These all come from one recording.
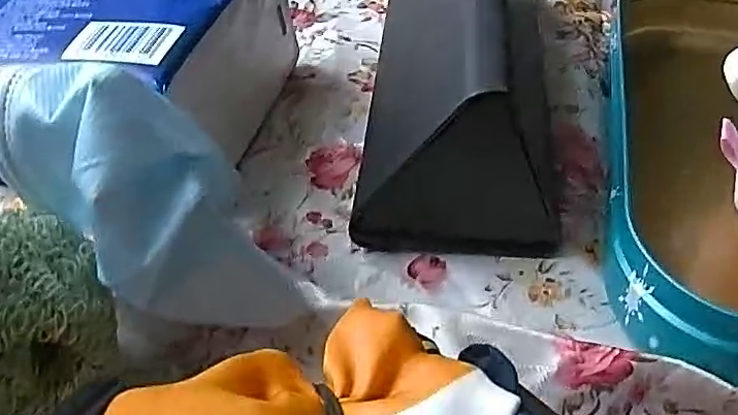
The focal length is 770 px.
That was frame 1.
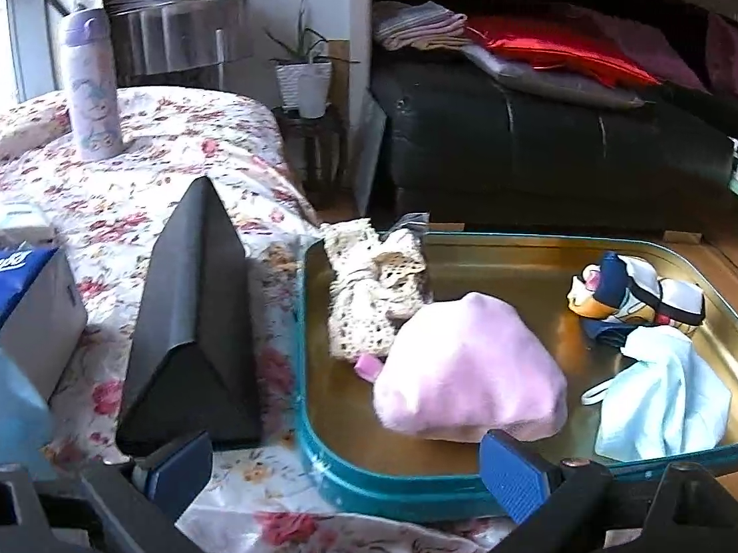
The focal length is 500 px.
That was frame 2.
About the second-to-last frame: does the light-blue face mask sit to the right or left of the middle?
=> Left
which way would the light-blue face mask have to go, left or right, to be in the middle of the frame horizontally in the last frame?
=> Left
